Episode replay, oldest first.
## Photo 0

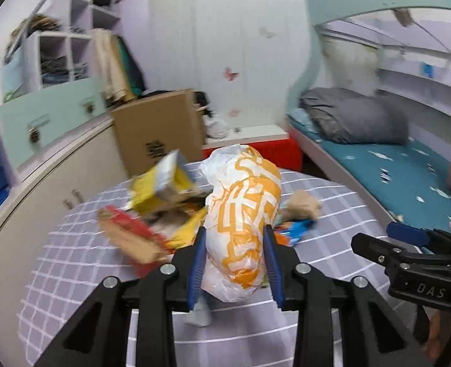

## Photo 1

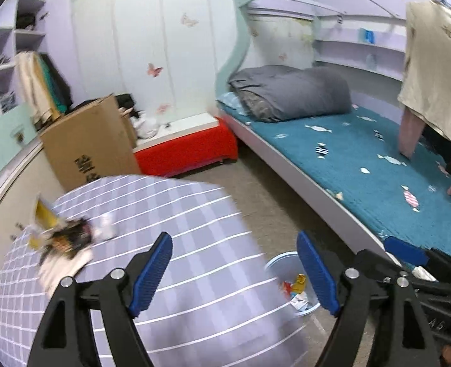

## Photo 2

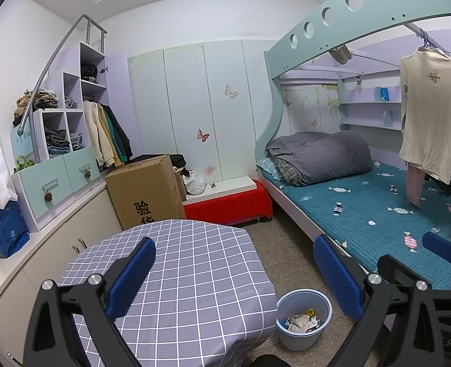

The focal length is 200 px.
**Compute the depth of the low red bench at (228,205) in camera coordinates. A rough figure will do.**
From the viewpoint of this photo, the low red bench at (228,205) is 173cm away.

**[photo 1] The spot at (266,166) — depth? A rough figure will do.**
Seen from the camera, the spot at (266,166) lies at a depth of 159cm.

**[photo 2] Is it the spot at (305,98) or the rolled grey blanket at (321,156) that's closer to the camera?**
Of the spot at (305,98) and the rolled grey blanket at (321,156), the one in front from the camera's view is the rolled grey blanket at (321,156).

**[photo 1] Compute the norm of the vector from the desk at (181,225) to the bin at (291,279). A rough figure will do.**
From the desk at (181,225) to the bin at (291,279) it is 68cm.

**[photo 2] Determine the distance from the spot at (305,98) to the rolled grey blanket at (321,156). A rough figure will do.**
The real-world distance between the spot at (305,98) and the rolled grey blanket at (321,156) is approximately 87cm.

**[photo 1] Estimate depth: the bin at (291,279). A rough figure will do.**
From the lens, the bin at (291,279) is about 73cm away.

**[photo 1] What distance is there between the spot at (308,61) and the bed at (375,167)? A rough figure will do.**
The distance of the spot at (308,61) from the bed at (375,167) is about 159cm.

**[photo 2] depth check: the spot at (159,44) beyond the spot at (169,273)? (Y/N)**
Y

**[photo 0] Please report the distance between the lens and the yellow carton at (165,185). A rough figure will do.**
Looking through the camera, the yellow carton at (165,185) is about 22cm away.

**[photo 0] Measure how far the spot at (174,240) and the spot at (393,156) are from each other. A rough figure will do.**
The direct distance between the spot at (174,240) and the spot at (393,156) works out to 140cm.

